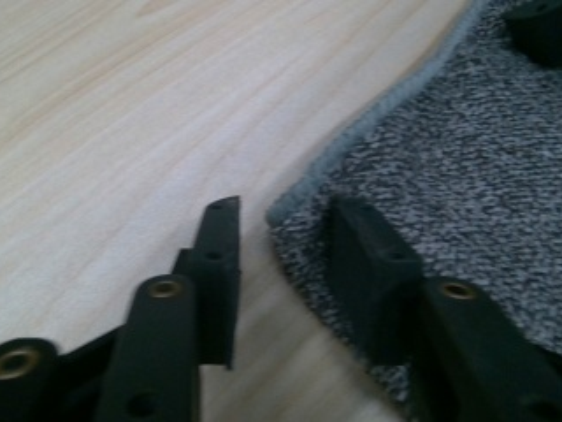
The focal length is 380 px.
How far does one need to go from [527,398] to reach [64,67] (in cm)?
15.6

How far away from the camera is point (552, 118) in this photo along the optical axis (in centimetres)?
11.4

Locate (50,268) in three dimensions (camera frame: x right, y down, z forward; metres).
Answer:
(-0.069, 0.017, 0.109)

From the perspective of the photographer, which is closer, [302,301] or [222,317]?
[222,317]

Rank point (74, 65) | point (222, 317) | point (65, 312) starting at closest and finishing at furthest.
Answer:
point (222, 317), point (65, 312), point (74, 65)

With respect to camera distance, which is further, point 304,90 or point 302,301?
point 304,90

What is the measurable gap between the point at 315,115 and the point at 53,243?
0.093m

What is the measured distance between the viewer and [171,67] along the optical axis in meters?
0.134

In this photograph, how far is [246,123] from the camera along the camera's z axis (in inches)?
5.06

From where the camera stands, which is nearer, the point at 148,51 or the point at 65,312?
the point at 65,312

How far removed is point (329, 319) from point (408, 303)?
0.125 ft

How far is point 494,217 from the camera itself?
10.1 cm

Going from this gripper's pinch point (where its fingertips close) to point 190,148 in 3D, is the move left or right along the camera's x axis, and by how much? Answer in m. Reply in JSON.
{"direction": "left", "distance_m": 0.032}

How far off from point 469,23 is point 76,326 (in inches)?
6.30

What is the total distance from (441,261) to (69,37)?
0.481 feet

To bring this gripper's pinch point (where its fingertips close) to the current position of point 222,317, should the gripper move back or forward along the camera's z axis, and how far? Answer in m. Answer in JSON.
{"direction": "back", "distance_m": 0.040}

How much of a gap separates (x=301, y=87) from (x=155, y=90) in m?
0.051

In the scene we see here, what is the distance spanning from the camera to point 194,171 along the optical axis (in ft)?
0.399

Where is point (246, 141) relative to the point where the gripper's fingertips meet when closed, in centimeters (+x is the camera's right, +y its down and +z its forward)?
(-1.3, -3.1, 1.2)

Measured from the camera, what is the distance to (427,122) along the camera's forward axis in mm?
112

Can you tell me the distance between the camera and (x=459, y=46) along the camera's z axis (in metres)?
0.130

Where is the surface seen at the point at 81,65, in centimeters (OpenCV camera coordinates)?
(-7.2, -5.2, 13.2)

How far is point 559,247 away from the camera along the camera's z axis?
0.325 feet

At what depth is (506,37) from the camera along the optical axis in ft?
0.421

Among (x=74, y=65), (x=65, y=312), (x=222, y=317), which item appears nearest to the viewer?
(x=222, y=317)

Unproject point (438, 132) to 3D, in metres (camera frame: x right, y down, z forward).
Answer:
(0.044, -0.022, 0.111)

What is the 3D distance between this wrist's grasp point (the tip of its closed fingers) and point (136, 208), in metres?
0.048
